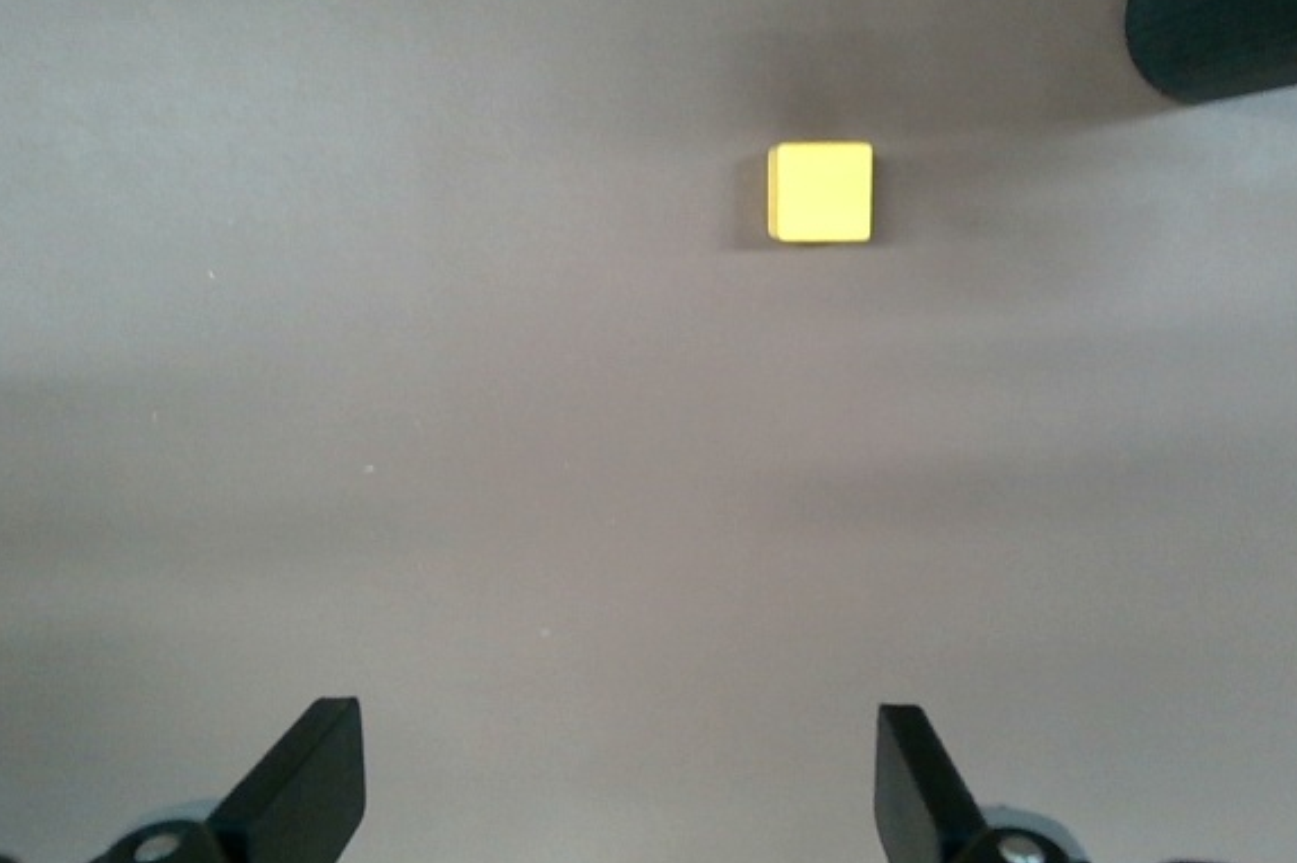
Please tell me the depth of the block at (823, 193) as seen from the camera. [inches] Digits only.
17.9
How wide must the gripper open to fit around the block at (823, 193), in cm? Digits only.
5.5
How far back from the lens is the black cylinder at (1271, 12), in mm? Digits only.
375
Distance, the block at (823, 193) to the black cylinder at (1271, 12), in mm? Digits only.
207
